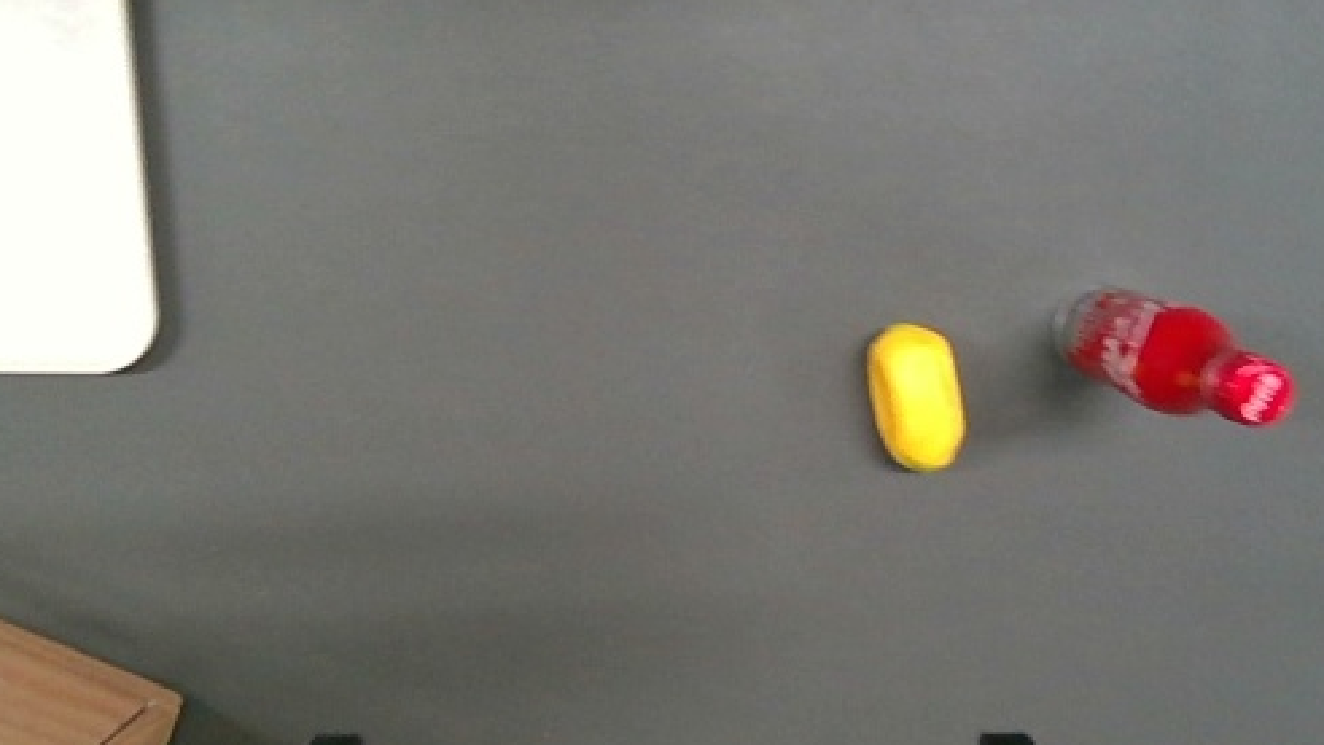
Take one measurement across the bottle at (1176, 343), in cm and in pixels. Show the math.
True size ≈ 5.0 cm
Opposite edges: (1161, 413), (1185, 306)
Size in the image = √((1185 - 1161)² + (413 - 306)²) = 110 px
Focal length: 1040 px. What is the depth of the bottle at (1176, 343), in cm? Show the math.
Depth = focal length · true size / size in the image = 1040 · 5.0 / 110 = 47.3 cm
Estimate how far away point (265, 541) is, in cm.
60.2
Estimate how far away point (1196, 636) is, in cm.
62.0
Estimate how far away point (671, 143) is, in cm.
56.2
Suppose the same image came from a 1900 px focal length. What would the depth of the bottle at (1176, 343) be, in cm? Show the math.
Depth = focal length · true size / size in the image = 1900 · 5.0 / 110 = 86.4 cm
